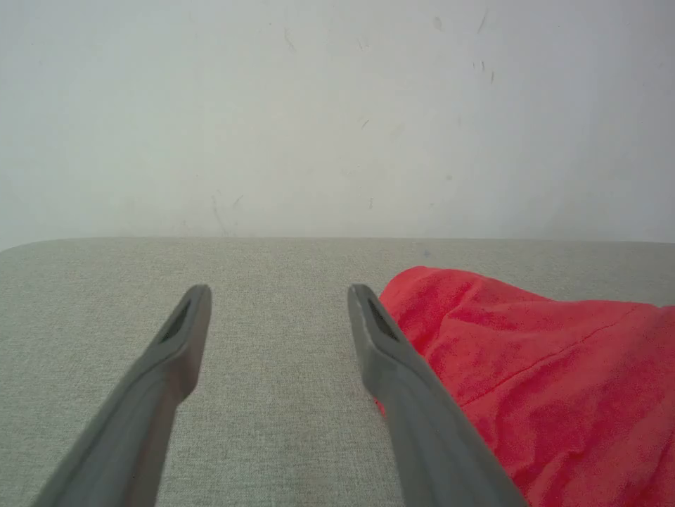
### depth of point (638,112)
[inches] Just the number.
23.6

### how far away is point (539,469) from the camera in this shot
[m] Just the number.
0.179

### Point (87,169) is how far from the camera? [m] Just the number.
0.512

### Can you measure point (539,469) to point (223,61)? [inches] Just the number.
21.7

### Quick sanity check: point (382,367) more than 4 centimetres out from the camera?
Yep

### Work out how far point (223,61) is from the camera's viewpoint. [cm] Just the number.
47.6

